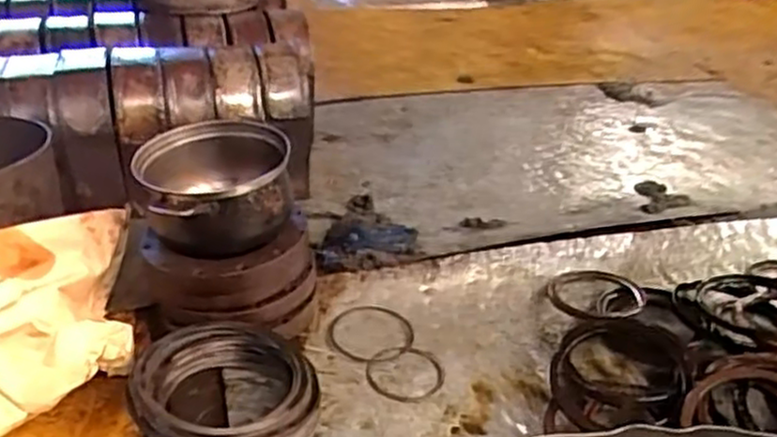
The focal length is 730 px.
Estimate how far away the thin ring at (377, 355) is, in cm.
107.8
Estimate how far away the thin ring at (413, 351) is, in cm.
101.8
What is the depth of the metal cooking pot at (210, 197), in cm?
101.2
